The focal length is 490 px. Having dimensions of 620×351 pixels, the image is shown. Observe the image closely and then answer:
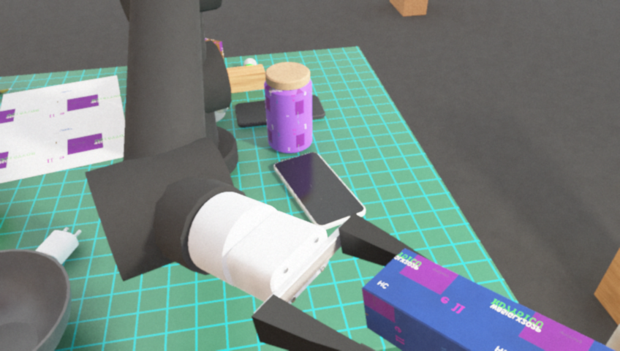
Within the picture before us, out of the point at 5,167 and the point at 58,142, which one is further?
the point at 58,142

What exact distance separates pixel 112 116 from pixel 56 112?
0.358ft

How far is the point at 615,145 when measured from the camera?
228.0 cm

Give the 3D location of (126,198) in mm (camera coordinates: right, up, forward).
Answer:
(-143, -18, 384)

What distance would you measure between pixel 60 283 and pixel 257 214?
302 mm

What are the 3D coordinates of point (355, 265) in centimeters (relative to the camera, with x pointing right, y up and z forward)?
(5.6, -11.1, 60.8)

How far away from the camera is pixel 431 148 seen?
226.8 centimetres

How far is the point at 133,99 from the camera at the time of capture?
17.92 inches

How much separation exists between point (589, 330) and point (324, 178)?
1.240 m

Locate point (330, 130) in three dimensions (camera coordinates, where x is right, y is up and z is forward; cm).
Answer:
(3.6, 7.7, 84.4)

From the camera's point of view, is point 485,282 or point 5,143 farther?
point 5,143

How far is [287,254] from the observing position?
333mm

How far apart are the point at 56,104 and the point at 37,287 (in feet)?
1.566

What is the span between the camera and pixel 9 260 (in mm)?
547

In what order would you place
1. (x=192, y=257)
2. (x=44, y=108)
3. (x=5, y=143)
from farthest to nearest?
(x=44, y=108) > (x=5, y=143) > (x=192, y=257)

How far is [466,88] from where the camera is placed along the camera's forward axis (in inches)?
106.56

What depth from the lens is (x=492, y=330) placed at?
0.259 meters

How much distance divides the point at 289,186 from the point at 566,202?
1.643 meters

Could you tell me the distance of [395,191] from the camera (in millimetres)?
718

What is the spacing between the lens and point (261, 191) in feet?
2.359

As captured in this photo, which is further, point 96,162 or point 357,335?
point 96,162

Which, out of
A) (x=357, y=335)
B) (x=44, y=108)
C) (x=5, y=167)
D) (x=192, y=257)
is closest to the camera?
(x=192, y=257)

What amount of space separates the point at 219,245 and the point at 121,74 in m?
0.783
